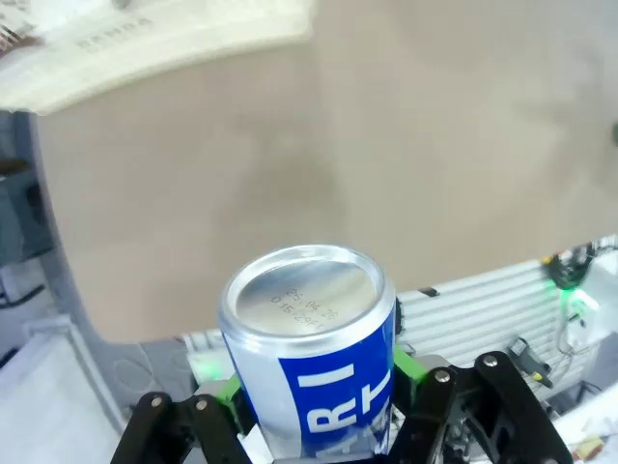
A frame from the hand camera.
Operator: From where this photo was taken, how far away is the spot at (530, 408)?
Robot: 84 millimetres
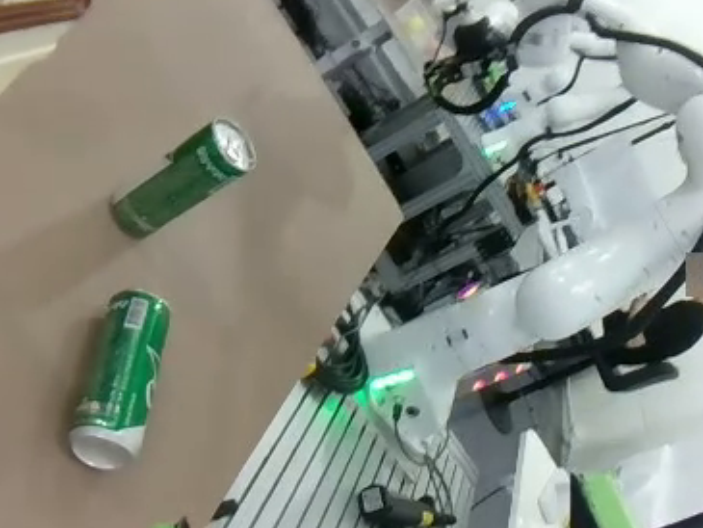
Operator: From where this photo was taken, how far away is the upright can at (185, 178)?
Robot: 636 millimetres
